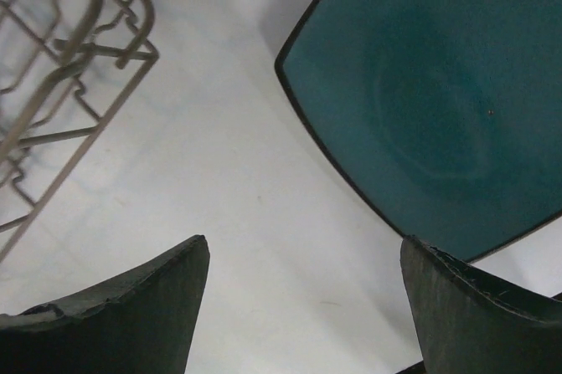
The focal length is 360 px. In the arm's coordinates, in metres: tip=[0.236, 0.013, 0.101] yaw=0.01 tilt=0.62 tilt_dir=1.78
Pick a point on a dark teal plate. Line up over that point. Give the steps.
Dark teal plate: pixel (475, 110)
Spot straight below the gripper: (325, 188)
Error right in the picture ≈ 0.086 m
Error up in the picture ≈ 0.051 m
Picture right, in the arm's axes = (cos(yaw), sin(yaw)) = (cos(0.01), sin(0.01)) = (1.000, 0.010)
Picture up, in the arm's axes = (-sin(yaw), cos(yaw)) = (-0.010, 1.000)
Move = error right * picture right + error up * picture up = 0.086 * (1.000, 0.010) + 0.051 * (-0.010, 1.000) = (0.085, 0.052) m
Target = tip + move = (0.236, 0.013) + (0.085, 0.052) = (0.321, 0.065) m
Length of the move = sqrt(0.085^2 + 0.052^2) = 0.100 m
Lined up to begin with (within 0.02 m)? 0.100 >= 0.02, so no
